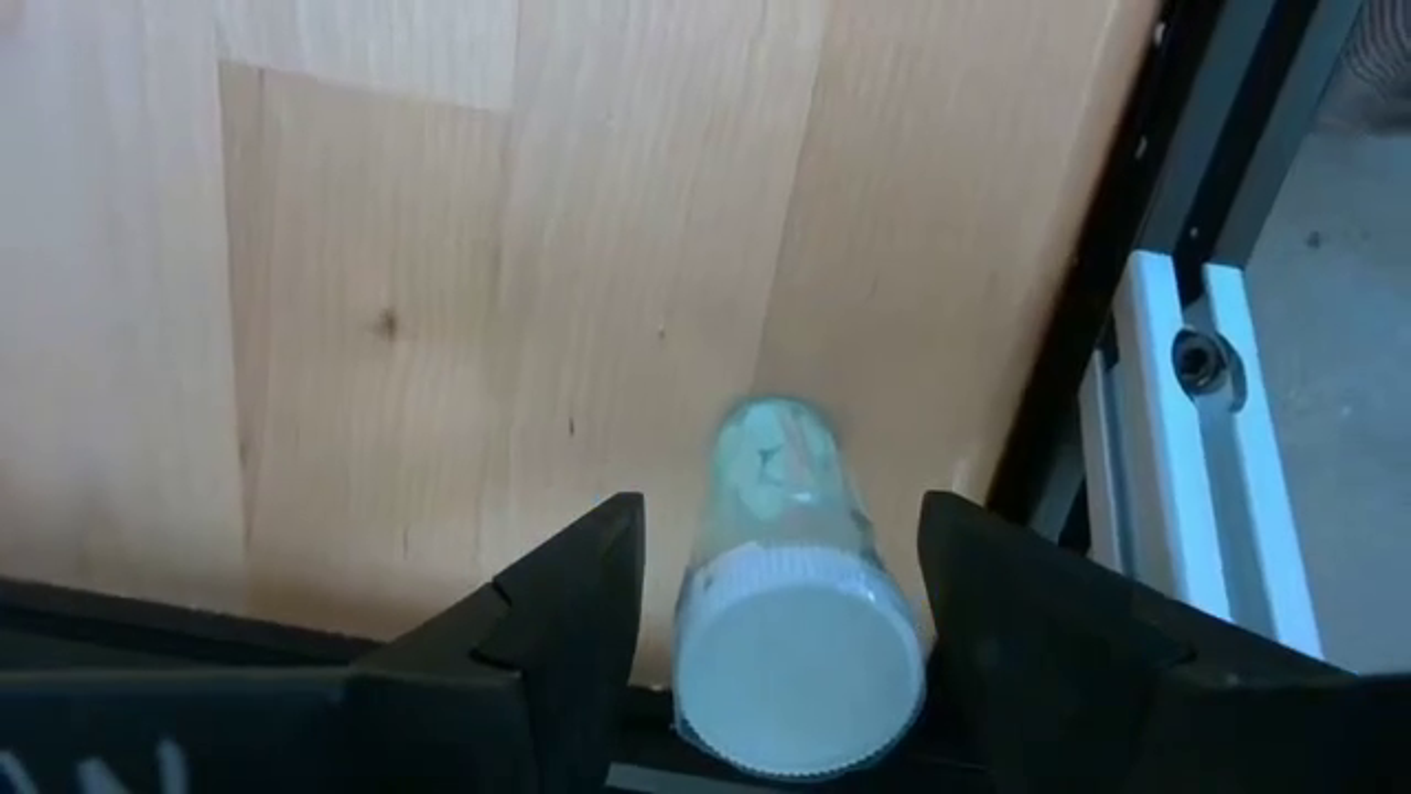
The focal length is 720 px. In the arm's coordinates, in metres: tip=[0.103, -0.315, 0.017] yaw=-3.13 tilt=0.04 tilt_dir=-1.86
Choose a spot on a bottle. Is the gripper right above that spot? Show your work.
Bottle: at (785, 607)
Spot straight below the gripper: (778, 527)
Offset right in the picture ≈ -0.003 m
Offset up in the picture ≈ 0.010 m (measured parallel to the ground, though from here the point appears below the landing spot)
Picture right, in the arm's axes = (cos(yaw), sin(yaw)) = (cos(-3.13), sin(-3.13)) = (-1.000, -0.012)
Picture up, in the arm's axes = (-sin(yaw), cos(yaw)) = (0.012, -1.000)
Move = offset right × picture right + offset up × picture up = -0.003 × (-1.000, -0.012) + 0.010 × (0.012, -1.000) = (0.003, -0.010) m
Goal = tip + move = (0.103, -0.315) + (0.003, -0.010) = (0.106, -0.325) m
Distance to move = √(0.003² + (-0.010)²) = 0.010 m
Lined up (within 0.02 m)? 0.010 < 0.02, so yes
